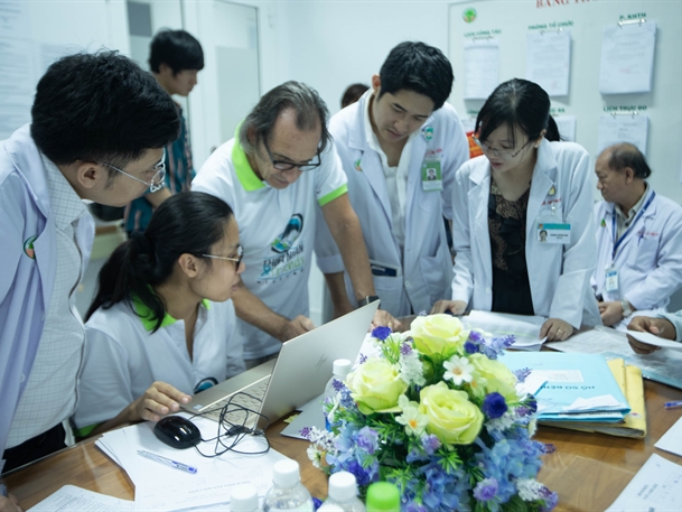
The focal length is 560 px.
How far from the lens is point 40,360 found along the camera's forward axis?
3.78 ft

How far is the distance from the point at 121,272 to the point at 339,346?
2.25ft

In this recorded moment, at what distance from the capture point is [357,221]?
6.82 ft

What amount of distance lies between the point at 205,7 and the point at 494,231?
107 inches

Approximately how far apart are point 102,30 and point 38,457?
7.64 ft

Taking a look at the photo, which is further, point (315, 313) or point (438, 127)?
point (315, 313)

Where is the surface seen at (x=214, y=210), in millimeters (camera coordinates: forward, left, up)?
(1557, 353, 128)

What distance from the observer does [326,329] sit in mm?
1192

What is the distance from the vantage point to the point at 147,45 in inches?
138

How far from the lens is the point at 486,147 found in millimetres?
1875

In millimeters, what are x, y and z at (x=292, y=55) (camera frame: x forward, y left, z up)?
(4197, 362, 1509)

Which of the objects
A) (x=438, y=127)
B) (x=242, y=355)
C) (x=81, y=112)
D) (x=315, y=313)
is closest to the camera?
(x=81, y=112)

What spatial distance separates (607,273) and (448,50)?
63.6 inches

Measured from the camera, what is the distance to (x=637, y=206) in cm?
286

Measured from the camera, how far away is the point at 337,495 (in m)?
0.69

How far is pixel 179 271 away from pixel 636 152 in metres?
2.35

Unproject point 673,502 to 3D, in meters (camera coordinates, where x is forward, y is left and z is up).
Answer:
(0.94, -0.56, -0.42)

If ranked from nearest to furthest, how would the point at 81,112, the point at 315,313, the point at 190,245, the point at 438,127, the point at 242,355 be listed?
the point at 81,112
the point at 190,245
the point at 242,355
the point at 438,127
the point at 315,313

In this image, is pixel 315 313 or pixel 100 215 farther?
pixel 315 313

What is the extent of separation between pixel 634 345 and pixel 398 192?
3.57 feet

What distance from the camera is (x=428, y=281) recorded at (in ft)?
7.77

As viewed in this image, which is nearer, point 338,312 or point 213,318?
point 213,318

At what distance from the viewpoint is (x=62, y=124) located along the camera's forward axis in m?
1.01
